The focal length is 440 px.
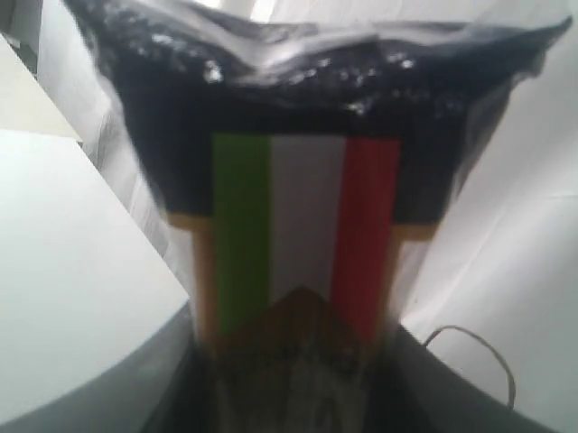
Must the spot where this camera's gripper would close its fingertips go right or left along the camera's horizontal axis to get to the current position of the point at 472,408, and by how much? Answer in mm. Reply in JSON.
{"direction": "right", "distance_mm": 28}

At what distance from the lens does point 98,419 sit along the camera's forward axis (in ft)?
0.192

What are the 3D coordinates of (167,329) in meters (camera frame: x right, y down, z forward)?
(-0.024, 0.026, 0.088)

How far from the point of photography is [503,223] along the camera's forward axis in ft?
1.800

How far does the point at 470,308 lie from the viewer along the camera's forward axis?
57.1 cm

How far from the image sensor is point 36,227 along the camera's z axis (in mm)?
784

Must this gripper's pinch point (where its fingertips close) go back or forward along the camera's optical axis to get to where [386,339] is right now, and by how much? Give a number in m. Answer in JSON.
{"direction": "back", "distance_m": 0.032}

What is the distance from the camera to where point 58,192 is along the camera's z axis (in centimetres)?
91.6

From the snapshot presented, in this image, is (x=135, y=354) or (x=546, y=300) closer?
(x=135, y=354)

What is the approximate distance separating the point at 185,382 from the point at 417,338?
1.990 feet

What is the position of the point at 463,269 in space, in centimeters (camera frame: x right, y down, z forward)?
(22.8, 9.1, 58.1)

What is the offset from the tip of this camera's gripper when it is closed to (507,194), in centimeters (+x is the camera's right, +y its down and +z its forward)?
(26.8, -3.7, 42.7)

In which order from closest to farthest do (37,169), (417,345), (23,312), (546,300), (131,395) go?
(131,395)
(417,345)
(546,300)
(23,312)
(37,169)

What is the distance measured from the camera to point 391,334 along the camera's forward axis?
0.090 m

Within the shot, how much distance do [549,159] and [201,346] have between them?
53.7cm

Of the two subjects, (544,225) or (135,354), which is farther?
(544,225)

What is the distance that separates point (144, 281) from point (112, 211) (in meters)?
0.233

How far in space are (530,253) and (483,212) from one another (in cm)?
7.3

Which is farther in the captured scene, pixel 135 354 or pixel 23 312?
pixel 23 312

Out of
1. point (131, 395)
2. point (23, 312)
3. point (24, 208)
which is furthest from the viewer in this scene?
point (24, 208)

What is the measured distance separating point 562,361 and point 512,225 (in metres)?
0.156

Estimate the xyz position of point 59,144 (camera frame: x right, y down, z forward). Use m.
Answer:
(-0.568, -0.135, 1.117)

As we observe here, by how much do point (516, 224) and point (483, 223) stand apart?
3.9cm

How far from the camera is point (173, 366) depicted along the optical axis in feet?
0.247

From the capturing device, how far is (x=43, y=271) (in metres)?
0.695

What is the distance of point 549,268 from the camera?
506 mm

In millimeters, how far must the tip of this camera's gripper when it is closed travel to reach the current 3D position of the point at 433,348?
549
